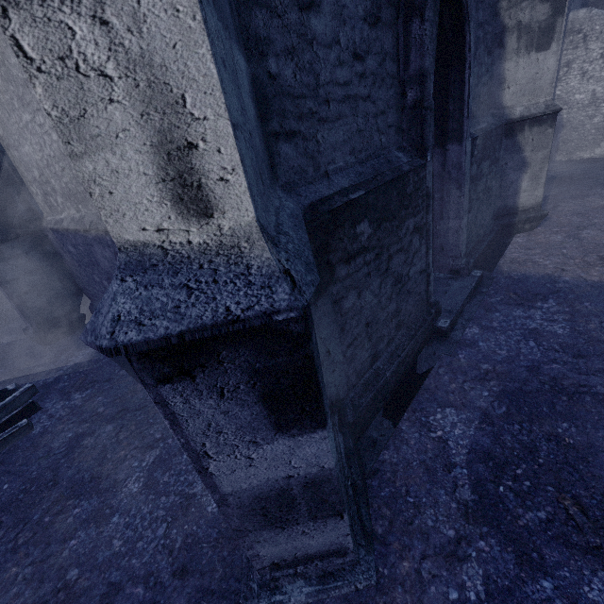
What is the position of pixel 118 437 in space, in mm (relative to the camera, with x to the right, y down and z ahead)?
(-2405, 1774, 3957)

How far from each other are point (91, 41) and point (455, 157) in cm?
498

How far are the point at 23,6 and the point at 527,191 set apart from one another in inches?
324

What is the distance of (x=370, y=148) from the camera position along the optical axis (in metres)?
3.00

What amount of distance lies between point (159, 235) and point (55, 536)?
377 centimetres

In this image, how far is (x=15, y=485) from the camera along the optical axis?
11.9 feet

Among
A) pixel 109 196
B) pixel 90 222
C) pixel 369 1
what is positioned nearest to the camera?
pixel 109 196

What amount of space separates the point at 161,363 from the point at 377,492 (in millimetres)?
2539

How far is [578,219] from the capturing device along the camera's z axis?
22.6 feet

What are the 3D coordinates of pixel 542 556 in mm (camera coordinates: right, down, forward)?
(1715, 1816, 2156)

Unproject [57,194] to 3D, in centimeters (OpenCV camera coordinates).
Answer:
(-399, -175, 493)

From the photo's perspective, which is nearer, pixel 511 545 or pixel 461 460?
pixel 511 545

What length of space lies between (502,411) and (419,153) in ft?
9.70

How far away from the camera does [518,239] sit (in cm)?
662

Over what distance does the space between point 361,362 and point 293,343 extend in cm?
220

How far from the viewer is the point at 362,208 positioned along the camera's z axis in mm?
2646

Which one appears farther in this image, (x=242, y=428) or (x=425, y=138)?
(x=425, y=138)

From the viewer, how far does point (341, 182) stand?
261 centimetres

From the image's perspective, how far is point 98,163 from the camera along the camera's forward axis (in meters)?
0.89

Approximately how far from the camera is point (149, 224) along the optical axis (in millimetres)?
990

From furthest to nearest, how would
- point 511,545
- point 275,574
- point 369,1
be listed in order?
point 369,1
point 511,545
point 275,574

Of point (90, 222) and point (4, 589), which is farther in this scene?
point (90, 222)

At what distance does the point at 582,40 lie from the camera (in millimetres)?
10133
